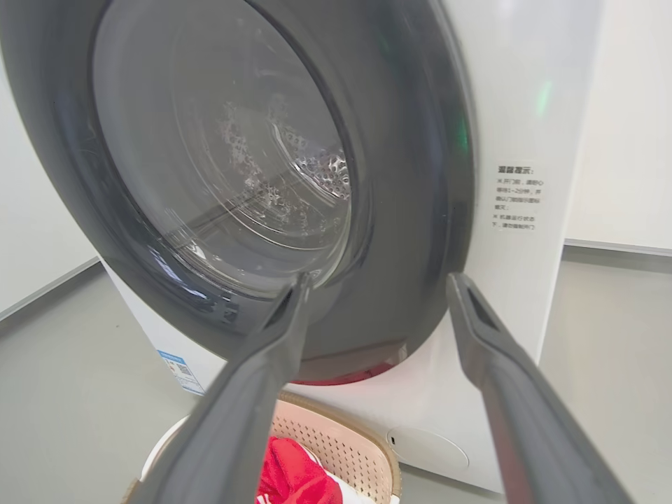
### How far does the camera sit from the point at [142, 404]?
64.3 cm

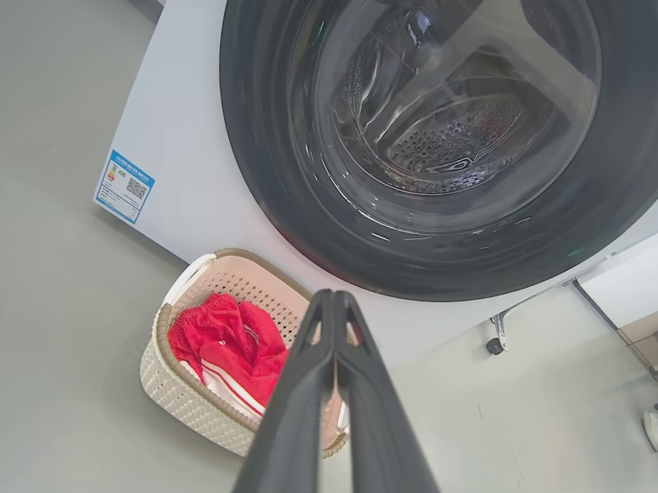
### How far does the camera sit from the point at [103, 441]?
36.8 cm

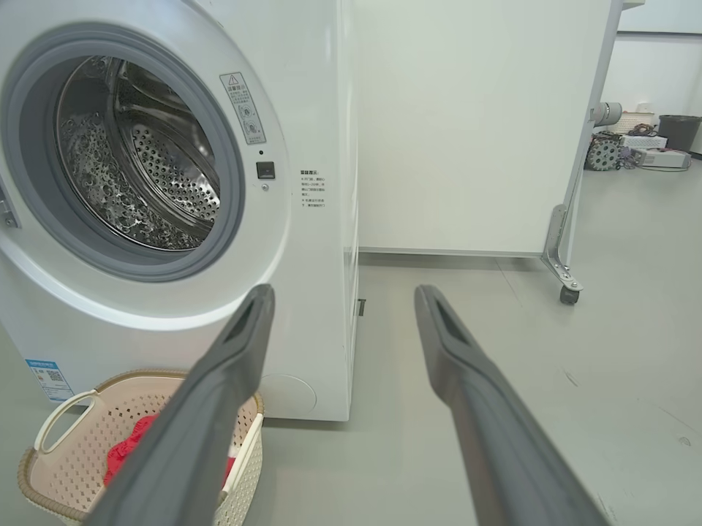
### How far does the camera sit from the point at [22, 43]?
34.1 cm

